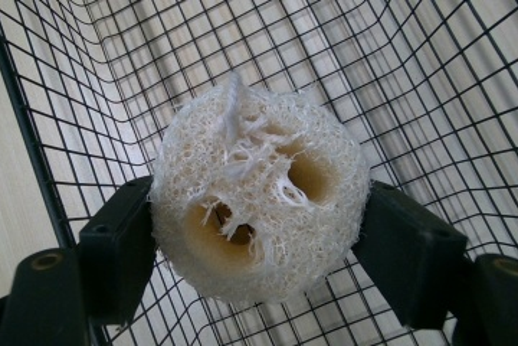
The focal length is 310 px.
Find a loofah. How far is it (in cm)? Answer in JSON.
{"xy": [259, 192], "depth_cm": 7.1}
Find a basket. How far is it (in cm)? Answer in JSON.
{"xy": [412, 67], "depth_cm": 15.6}
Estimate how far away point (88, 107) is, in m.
0.160
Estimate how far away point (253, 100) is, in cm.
6.9
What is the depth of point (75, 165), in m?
0.183
